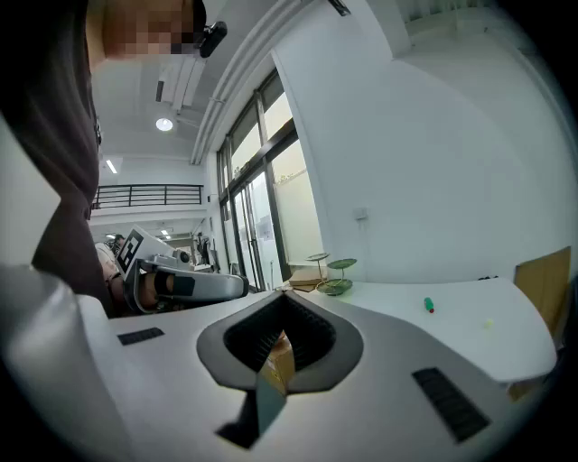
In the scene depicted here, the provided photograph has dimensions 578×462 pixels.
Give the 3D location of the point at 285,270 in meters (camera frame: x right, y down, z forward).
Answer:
(0.006, 0.670, 2.046)

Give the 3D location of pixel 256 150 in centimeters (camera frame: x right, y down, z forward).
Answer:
(-57.8, -151.3, 244.3)

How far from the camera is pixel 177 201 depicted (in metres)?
4.050

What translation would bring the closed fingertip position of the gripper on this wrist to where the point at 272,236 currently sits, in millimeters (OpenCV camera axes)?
(-212, 111, 2132)

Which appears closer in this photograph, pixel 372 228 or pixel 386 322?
pixel 386 322

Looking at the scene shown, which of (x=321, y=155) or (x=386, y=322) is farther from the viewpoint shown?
(x=321, y=155)

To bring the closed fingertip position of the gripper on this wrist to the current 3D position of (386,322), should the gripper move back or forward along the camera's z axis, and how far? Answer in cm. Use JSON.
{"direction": "back", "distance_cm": 5.5}

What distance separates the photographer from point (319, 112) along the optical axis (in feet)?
3.451

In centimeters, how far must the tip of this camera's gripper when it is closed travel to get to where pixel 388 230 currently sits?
98.4

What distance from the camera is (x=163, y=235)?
3810mm

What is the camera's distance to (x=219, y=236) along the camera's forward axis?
3899mm

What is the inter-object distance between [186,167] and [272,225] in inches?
184.90

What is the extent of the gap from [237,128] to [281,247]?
3449 mm

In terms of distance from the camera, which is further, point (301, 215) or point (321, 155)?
point (301, 215)

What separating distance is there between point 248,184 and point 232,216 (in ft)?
3.295

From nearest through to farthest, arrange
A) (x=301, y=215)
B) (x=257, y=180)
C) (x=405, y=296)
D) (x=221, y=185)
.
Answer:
(x=405, y=296) → (x=301, y=215) → (x=257, y=180) → (x=221, y=185)

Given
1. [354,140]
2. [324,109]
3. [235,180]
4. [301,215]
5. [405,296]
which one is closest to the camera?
[405,296]

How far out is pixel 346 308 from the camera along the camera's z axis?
7.5 cm

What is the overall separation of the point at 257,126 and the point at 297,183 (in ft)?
5.704

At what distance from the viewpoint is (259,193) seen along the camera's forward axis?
243.3cm

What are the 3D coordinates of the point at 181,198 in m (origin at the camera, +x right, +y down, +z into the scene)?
(-3.734, -1.004, 4.131)

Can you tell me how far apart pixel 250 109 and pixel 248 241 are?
3.125 metres

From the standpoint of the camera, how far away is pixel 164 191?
3.768 m

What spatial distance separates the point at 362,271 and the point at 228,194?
3375mm

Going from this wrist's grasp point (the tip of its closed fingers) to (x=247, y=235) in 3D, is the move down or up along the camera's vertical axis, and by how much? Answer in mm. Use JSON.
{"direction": "down", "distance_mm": 136}

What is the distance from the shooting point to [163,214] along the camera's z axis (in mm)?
3645

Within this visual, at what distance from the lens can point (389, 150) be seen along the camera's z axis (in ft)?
2.345
